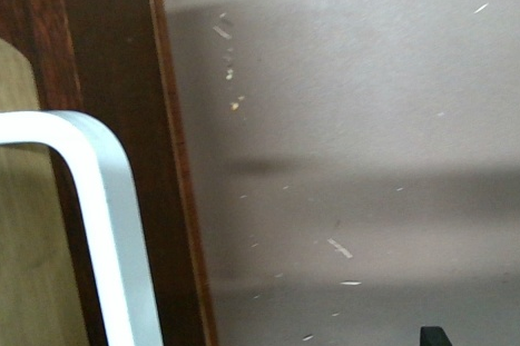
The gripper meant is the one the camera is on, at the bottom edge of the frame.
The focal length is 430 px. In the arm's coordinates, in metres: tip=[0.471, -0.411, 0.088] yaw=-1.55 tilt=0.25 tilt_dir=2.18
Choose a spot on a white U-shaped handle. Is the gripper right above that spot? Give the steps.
White U-shaped handle: pixel (94, 156)
Spot straight below the gripper: (337, 248)
Error right in the picture ≈ -0.038 m
Error up in the picture ≈ 0.079 m
Picture right, in the arm's axes = (cos(yaw), sin(yaw)) = (cos(-1.55), sin(-1.55)) = (0.021, -1.000)
Picture up, in the arm's axes = (-sin(yaw), cos(yaw)) = (1.000, 0.021)
Move = error right × picture right + error up × picture up = -0.038 × (0.021, -1.000) + 0.079 × (1.000, 0.021) = (0.078, 0.040) m
Goal = tip + move = (0.471, -0.411) + (0.078, 0.040) = (0.549, -0.371) m
Length of the move = √(0.078² + 0.040²) = 0.088 m
Lined up (within 0.02 m)? 0.088 ≥ 0.02, so no
